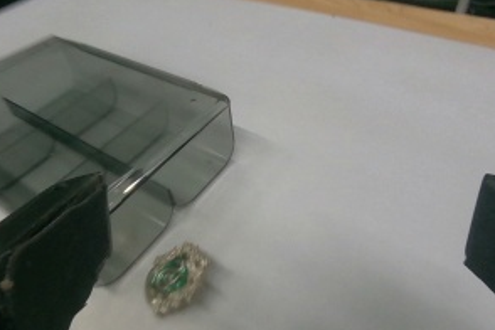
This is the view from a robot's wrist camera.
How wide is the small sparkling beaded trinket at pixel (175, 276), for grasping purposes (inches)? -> 1.4
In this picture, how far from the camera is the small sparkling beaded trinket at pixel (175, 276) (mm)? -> 184
